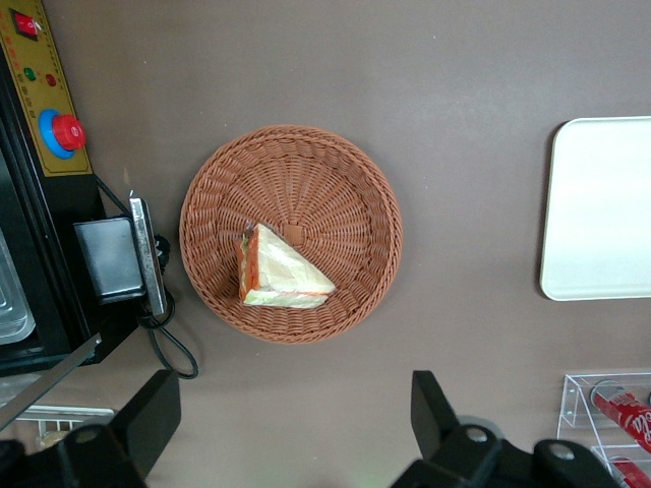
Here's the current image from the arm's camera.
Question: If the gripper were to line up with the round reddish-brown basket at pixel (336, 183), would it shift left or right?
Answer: right

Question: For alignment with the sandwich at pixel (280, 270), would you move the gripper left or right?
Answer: left

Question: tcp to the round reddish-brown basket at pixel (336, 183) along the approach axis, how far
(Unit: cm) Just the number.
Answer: 39.5

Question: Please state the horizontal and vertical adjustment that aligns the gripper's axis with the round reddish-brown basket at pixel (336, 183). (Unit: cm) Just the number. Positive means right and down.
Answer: [2.5, -7.8]

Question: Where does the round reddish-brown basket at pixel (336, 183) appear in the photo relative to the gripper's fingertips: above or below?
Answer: above

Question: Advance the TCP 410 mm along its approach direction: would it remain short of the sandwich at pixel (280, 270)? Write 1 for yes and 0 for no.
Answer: 0

